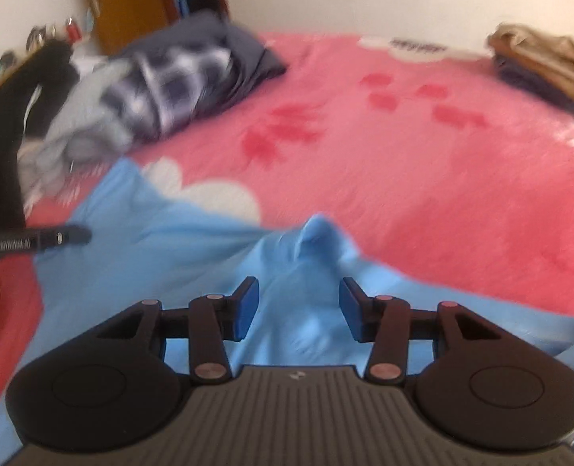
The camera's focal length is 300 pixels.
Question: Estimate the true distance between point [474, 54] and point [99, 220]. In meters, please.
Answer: ~0.661m

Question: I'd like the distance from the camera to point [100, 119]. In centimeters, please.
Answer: The camera is 27.7cm from point [100, 119].

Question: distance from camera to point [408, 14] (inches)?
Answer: 37.4in or so.

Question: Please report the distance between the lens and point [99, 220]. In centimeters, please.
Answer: That's 27.2cm.

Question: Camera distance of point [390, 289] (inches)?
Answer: Maybe 6.5in.

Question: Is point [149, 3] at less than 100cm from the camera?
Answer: no

